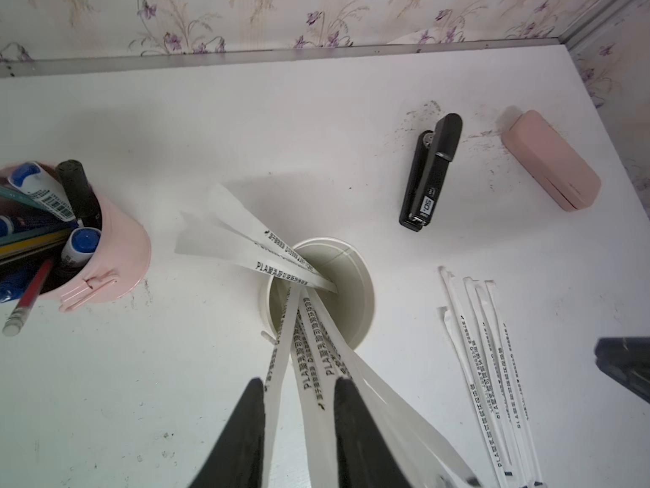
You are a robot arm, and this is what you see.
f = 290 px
Prompt: Distance from the pink case at (543, 152) to the pink pen cup at (114, 270)?
Response: Straight line: 0.589 m.

Prompt: Of the two, the pink case at (543, 152) and the pink pen cup at (114, 270), which one is farther back?
Response: The more distant is the pink case.

Prompt: Need the pink case at (543, 152)'s length.
Response: 0.166 m or so.

Prompt: So how far away from us is the black stapler at (436, 146) in this picture?
Response: About 0.375 m.

Prompt: What's the actual width across the pink case at (543, 152)?
Response: Approximately 0.072 m.

